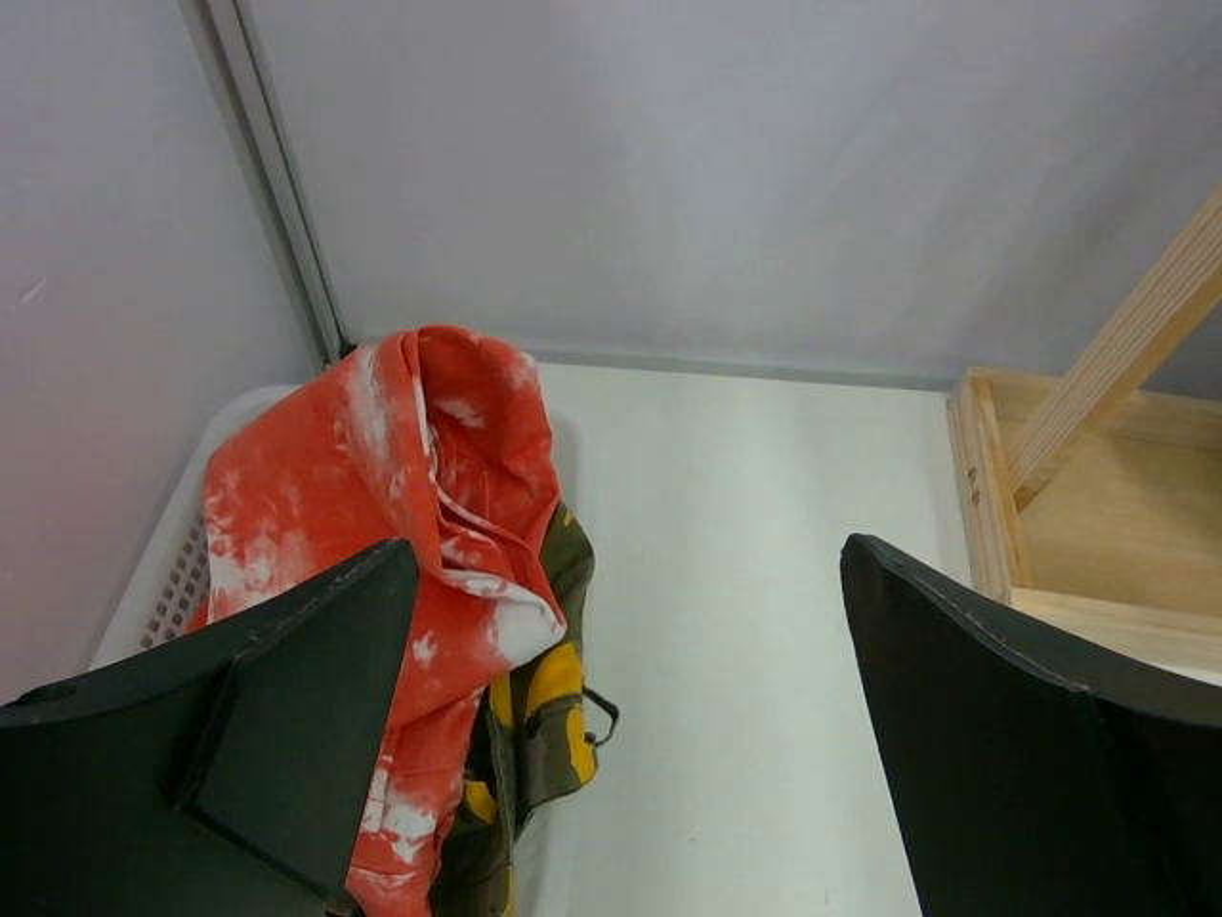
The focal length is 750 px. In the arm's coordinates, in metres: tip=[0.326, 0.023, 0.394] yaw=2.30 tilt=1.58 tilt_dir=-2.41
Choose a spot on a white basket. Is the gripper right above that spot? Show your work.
White basket: at (163, 574)
Spot straight below the gripper: (589, 907)
Gap right in the picture: about -0.262 m
Gap up in the picture: about 0.148 m
Picture right, in the arm's axes = (cos(yaw), sin(yaw)) = (cos(2.30), sin(2.30)) = (-0.666, 0.746)
Picture up, in the arm's axes = (-sin(yaw), cos(yaw)) = (-0.746, -0.666)
Move = gap right * picture right + gap up * picture up = -0.262 * (-0.666, 0.746) + 0.148 * (-0.746, -0.666) = (0.064, -0.294) m
Goal = tip + move = (0.326, 0.023) + (0.064, -0.294) = (0.390, -0.271) m
Distance to move = sqrt(0.064^2 + (-0.294)^2) = 0.301 m
Lined up (within 0.02 m)? 0.301 >= 0.02, so no
